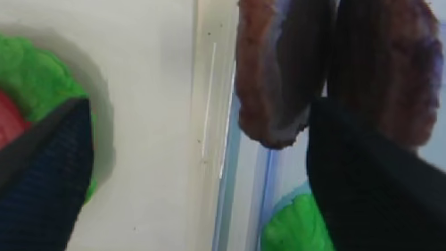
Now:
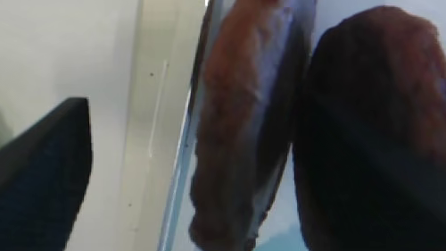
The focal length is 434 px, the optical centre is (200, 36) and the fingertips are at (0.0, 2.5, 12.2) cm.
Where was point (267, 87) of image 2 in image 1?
[281, 5]
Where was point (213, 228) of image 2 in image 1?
[252, 110]
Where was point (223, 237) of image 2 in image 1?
[260, 116]
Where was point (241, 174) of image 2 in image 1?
[267, 65]
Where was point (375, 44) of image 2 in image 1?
out of view
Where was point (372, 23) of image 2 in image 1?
out of view
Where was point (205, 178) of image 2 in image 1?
[243, 71]
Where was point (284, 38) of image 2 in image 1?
out of view
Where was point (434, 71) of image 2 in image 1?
out of view
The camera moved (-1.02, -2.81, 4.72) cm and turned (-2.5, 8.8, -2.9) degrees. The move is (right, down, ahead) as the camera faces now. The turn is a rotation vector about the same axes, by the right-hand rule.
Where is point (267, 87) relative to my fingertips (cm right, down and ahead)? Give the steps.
Same point in image 1: (281, 5)
Lens distortion: small
Without the rotation = (281, 5) rotated by (2.5, -8.8, 2.9) degrees = (216, -11)
Parallax in y = -11 - 87 = -98 px
Pixels from centre = -11 - 36 = -47 px
Depth = (focal length * move down - pixels from centre * move ahead) / parallax = (434 * (-2.81) - (-47) * 4.72) / (-98) = (-1219.54 - (-221.84)) / (-98) = -997.7 / (-98) = 10.2 cm
Right of the camera = (x - centre x) * depth / focal length = (267 - 200) * 10.2 / 434 = 1.6 cm
Down from the camera = (y - centre y) * depth / focal length = (87 - 36) * 10.2 / 434 = 1.2 cm
From the fingertips = (right, down, depth) - fingertips = (1.6, 1.2, 10.2) - (0.0, 2.5, 12.2) = (1.6, -1.3, -2.0) cm
Is that point where the fingertips would close? no
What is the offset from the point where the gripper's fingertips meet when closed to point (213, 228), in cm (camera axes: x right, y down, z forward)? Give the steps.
Same point in image 1: (252, 110)
Lens distortion: small
Without the rotation = (252, 110) rotated by (2.5, -8.8, 2.9) degrees = (182, 91)
Parallax in y = 91 - 228 = -137 px
Pixels from centre = 91 - 36 = 55 px
Depth = (focal length * move down - pixels from centre * move ahead) / parallax = (434 * (-2.81) - 55 * 4.72) / (-137) = (-1219.54 - 259.6) / (-137) = -1479.14 / (-137) = 10.8 cm
Right of the camera = (x - centre x) * depth / focal length = (213 - 200) * 10.8 / 434 = 0.3 cm
Down from the camera = (y - centre y) * depth / focal length = (228 - 36) * 10.8 / 434 = 4.8 cm
From the fingertips = (right, down, depth) - fingertips = (0.3, 4.8, 10.8) - (0.0, 2.5, 12.2) = (0.3, 2.3, -1.4) cm
Is that point where the fingertips would close? maybe
